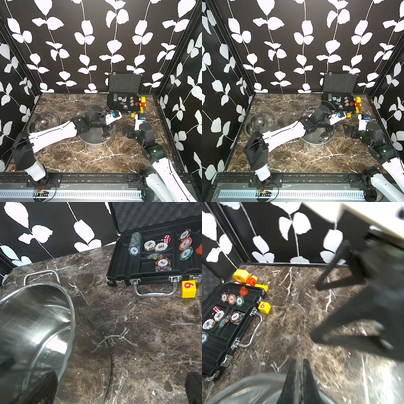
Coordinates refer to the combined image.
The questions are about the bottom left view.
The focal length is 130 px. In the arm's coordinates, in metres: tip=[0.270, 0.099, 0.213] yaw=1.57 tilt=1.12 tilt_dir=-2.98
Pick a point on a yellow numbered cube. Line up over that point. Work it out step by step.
Yellow numbered cube: pixel (189, 288)
Going straight down, the gripper lands at: (154, 395)
Gap right in the picture ≈ 0.108 m
Gap up in the picture ≈ 0.181 m
Picture right, in the arm's axes = (cos(yaw), sin(yaw)) = (cos(1.57), sin(1.57)) = (0.001, 1.000)
Picture up, in the arm's axes = (-sin(yaw), cos(yaw)) = (-1.000, 0.001)
Move = gap right · picture right + gap up · picture up = 0.108 · (0.001, 1.000) + 0.181 · (-1.000, 0.001) = (-0.181, 0.108) m
Target = tip + move = (0.270, 0.099) + (-0.181, 0.108) = (0.089, 0.207) m
Length of the move = √((-0.181)² + 0.108²) = 0.211 m
Lined up before moving (within 0.02 m)? 0.211 ≥ 0.02, so no
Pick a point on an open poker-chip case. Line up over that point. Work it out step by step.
Open poker-chip case: pixel (161, 258)
Going straight down, the gripper lands at: (154, 395)
Gap right in the picture ≈ 0.069 m
Gap up in the picture ≈ 0.297 m
Picture right, in the arm's axes = (cos(yaw), sin(yaw)) = (cos(1.57), sin(1.57)) = (0.001, 1.000)
Picture up, in the arm's axes = (-sin(yaw), cos(yaw)) = (-1.000, 0.001)
Move = gap right · picture right + gap up · picture up = 0.069 · (0.001, 1.000) + 0.297 · (-1.000, 0.001) = (-0.297, 0.069) m
Target = tip + move = (0.270, 0.099) + (-0.297, 0.069) = (-0.027, 0.168) m
Length of the move = √((-0.297)² + 0.069²) = 0.305 m
Lined up before moving (within 0.02 m)? 0.305 ≥ 0.02, so no
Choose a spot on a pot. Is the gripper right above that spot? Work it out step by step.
Pot: pixel (24, 323)
Going straight down, the gripper lands at: (154, 395)
Gap right in the picture ≈ -0.265 m
Gap up in the picture ≈ 0.128 m
Picture right, in the arm's axes = (cos(yaw), sin(yaw)) = (cos(1.57), sin(1.57)) = (0.001, 1.000)
Picture up, in the arm's axes = (-sin(yaw), cos(yaw)) = (-1.000, 0.001)
Move = gap right · picture right + gap up · picture up = -0.265 · (0.001, 1.000) + 0.128 · (-1.000, 0.001) = (-0.128, -0.265) m
Target = tip + move = (0.270, 0.099) + (-0.128, -0.265) = (0.142, -0.166) m
Length of the move = √((-0.128)² + (-0.265)²) = 0.294 m
Lined up (within 0.02 m)? 0.294 ≥ 0.02, so no
